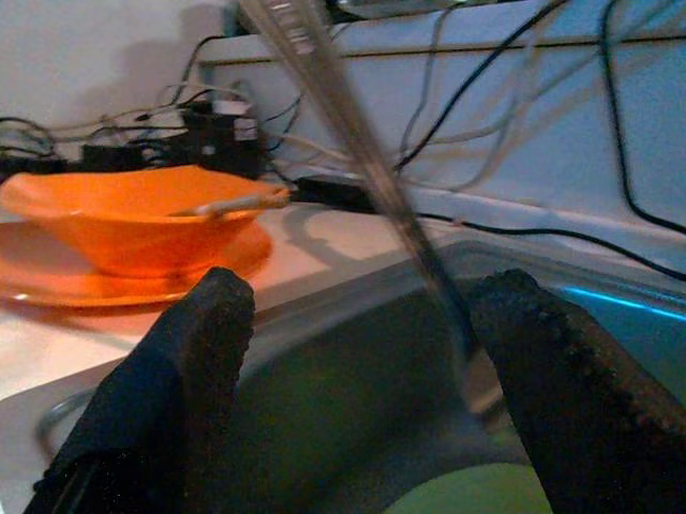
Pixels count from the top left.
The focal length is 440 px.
Looking through the camera, the thin silvery utensil near (354, 118) is about 100 millimeters away.
Looking through the camera, the spot at pixel (118, 54) is about 743 millimeters away.
Looking through the camera, the spot at pixel (660, 392) is about 60 millimeters away.
Looking through the camera, the spot at pixel (583, 57) is about 388 millimeters away.
